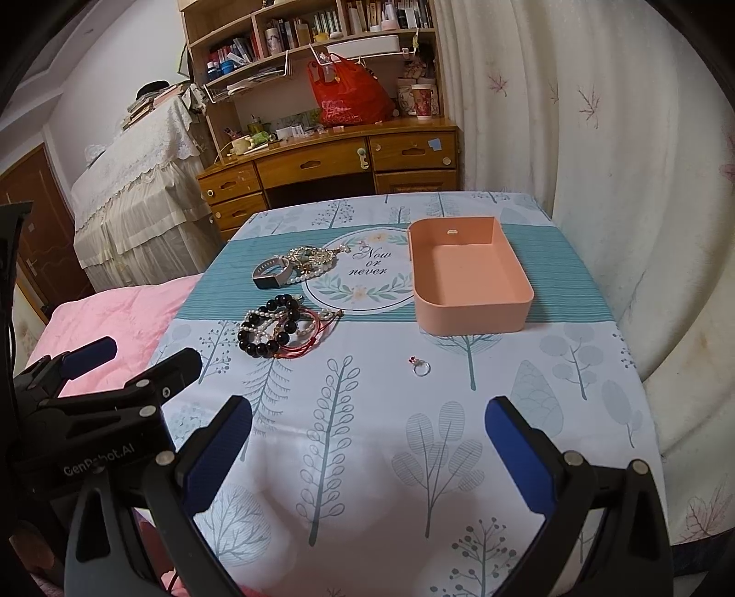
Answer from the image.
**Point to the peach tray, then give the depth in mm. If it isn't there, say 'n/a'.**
(472, 317), 268 millimetres

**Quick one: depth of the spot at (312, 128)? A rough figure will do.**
approx. 1136 millimetres

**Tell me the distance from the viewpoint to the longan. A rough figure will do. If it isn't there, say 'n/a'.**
n/a

